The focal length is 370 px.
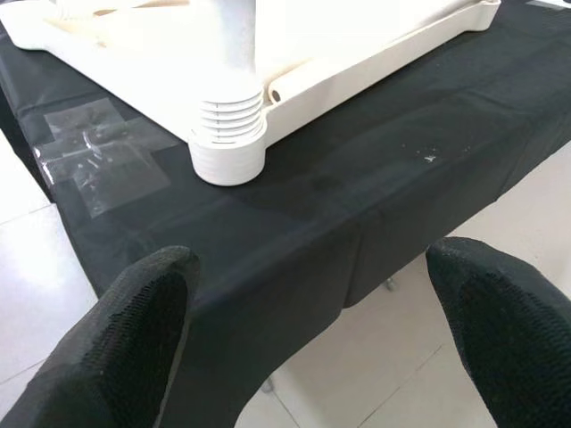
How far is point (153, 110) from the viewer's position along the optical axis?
0.29m

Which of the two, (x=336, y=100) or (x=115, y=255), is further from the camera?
(x=336, y=100)

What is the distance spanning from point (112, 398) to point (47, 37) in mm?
446

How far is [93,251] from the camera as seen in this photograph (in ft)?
0.66

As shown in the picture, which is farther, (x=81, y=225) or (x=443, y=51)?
(x=443, y=51)

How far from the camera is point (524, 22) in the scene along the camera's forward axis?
1.506 ft

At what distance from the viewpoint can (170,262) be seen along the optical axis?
0.08 m

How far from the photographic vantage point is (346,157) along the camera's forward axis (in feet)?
0.88

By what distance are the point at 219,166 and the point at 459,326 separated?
0.581 feet

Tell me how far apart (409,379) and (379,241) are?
28.25 inches

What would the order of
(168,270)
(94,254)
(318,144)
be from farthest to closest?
1. (318,144)
2. (94,254)
3. (168,270)

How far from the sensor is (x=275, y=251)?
20.9 centimetres

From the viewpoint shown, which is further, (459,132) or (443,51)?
(443,51)

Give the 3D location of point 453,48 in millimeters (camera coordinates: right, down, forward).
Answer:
(177, -183, 403)

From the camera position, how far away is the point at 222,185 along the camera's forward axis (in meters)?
0.24

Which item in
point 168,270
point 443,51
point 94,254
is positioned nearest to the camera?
point 168,270

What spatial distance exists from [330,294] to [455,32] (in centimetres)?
33.0

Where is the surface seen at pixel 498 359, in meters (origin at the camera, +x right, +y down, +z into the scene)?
(0.041, 0.029, 0.073)

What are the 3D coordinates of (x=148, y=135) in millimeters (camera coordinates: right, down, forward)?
(-115, -62, 287)

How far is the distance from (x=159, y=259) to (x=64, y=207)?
18.3 cm

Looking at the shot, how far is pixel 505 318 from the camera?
71mm

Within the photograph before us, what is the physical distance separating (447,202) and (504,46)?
0.25 metres

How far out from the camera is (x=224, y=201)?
9.21 inches
